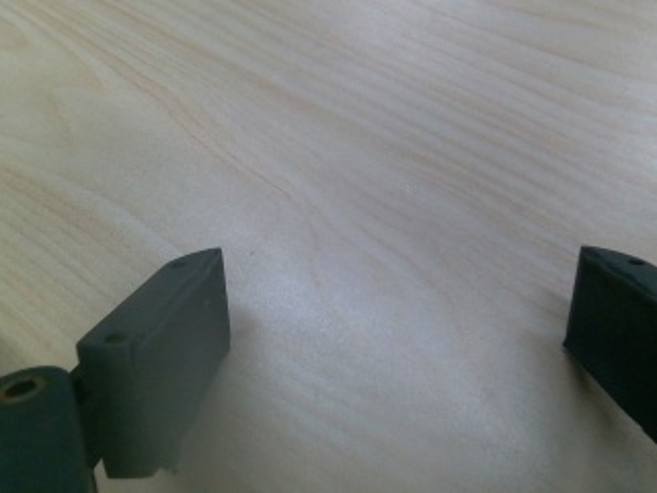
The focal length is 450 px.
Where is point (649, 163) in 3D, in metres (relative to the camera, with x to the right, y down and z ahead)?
(0.092, -0.024, 0.121)

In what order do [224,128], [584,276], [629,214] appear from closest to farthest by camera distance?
[584,276]
[629,214]
[224,128]

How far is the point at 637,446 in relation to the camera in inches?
3.44

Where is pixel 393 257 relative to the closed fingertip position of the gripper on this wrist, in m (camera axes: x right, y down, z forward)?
(0.000, -0.003, 0.001)

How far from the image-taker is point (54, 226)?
0.405 feet

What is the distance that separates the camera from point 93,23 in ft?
0.542

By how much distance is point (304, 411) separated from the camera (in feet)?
0.315

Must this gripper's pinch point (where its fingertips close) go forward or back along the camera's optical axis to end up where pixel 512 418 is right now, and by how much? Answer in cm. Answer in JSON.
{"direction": "back", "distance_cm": 1.9}

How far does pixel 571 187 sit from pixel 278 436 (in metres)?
0.099

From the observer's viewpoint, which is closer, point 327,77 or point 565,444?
point 565,444

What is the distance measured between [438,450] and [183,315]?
5.8 centimetres

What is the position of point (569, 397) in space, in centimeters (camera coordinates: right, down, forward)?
(5.2, 3.3, 9.3)

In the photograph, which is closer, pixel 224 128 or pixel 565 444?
pixel 565 444

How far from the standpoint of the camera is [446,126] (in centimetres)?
13.2

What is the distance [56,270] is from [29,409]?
7.2cm

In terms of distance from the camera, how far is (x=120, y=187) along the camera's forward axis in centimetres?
12.8

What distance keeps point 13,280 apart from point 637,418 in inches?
5.47

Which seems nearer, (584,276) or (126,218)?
(584,276)

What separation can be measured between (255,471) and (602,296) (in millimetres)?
75

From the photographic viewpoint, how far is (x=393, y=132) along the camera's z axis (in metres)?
0.132

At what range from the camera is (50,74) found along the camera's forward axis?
0.153 metres

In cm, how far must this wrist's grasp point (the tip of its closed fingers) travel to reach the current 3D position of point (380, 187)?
2.5

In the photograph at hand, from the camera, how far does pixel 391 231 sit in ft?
0.380

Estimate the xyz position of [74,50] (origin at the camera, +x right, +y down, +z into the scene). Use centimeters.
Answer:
(-8.7, -6.8, 15.9)

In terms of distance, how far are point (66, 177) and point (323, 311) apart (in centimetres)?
8.5

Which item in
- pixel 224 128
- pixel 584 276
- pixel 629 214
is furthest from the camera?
pixel 224 128

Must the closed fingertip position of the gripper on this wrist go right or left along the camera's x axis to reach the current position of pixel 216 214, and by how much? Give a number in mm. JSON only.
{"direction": "left", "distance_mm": 46}
